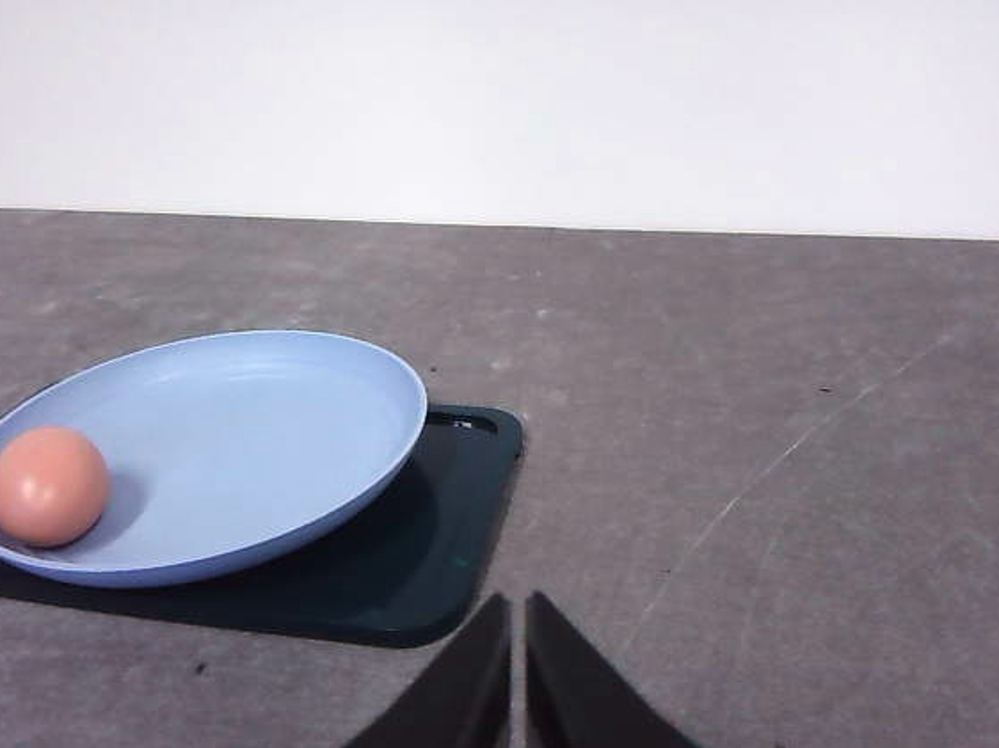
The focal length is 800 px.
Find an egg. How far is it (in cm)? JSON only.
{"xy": [48, 485], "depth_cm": 31.2}
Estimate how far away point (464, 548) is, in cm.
32.5
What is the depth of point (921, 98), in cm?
62.8
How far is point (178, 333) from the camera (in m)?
0.53
